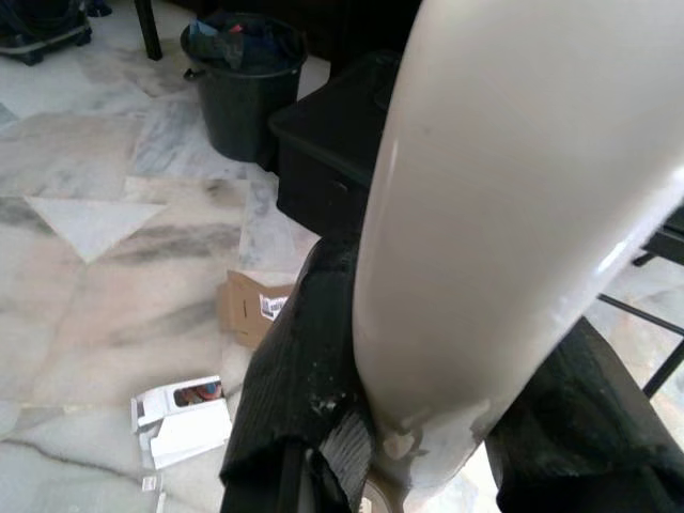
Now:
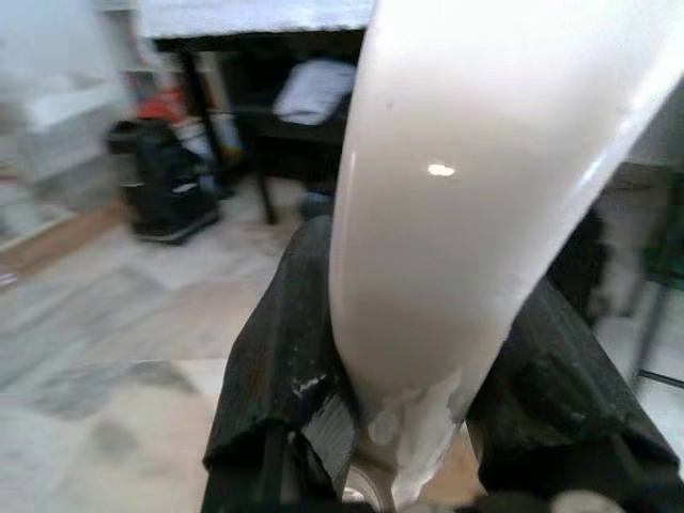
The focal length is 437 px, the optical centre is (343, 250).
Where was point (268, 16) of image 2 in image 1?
out of view
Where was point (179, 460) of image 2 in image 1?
[31, 299]
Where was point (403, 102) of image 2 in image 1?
moved
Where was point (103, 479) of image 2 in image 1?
out of view
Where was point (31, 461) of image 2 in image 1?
out of view
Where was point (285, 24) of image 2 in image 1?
out of view
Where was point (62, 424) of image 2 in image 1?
out of view
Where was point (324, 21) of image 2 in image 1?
out of view
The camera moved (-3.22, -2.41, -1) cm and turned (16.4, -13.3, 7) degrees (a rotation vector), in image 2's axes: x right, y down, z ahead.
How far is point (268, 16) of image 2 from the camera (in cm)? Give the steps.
Match in image 1: out of view, so can't triangulate
Estimated depth: about 113.3 cm
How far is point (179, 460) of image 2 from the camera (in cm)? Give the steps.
Match in image 1: (31, 299)
Lens distortion: small
Without the rotation = (31, 299) rotated by (-16.4, 13.3, -7) degrees = (161, 450)
Shift in x = 161 - 179 = -18 px
Pixels from centre = 161 - 343 = -182 px
Depth = (focal length * move right - pixels from centre * move ahead) / shift = (437 * (-3.22) - (-182) * (-1)) / (-18) = (-1407.14 - 182) / (-18) = -1589.14 / (-18) = 88.3 cm
